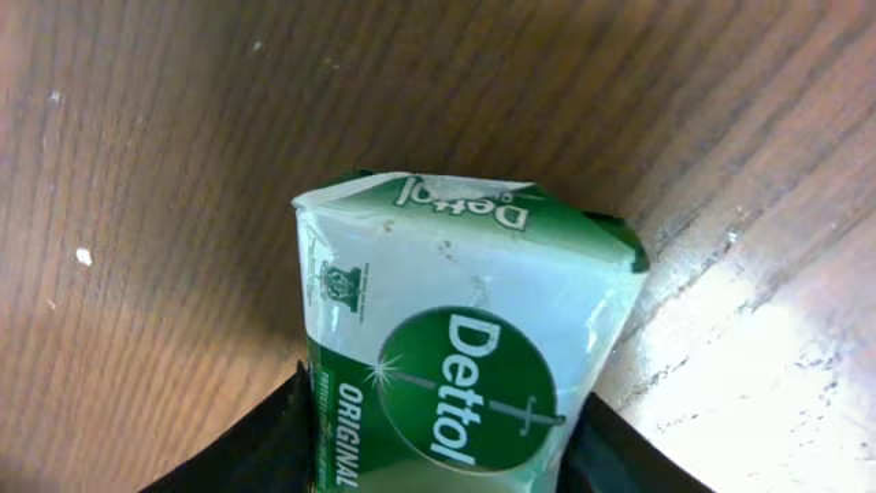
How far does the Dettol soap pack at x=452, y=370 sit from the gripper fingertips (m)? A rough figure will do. The Dettol soap pack at x=452, y=370 is 0.03 m away.
